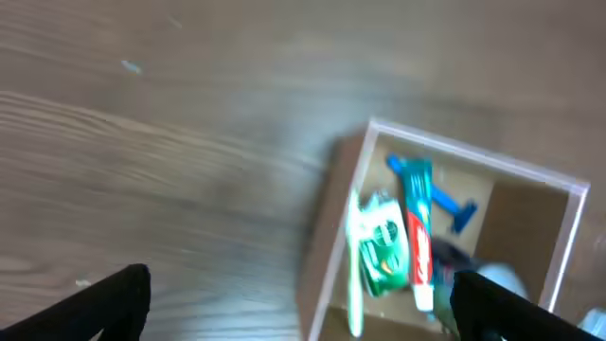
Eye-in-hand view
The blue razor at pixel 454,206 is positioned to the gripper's right.
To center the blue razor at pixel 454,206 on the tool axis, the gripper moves 16.4 cm right and 10.9 cm down.
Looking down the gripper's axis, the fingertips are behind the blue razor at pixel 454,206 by 21.4 cm.
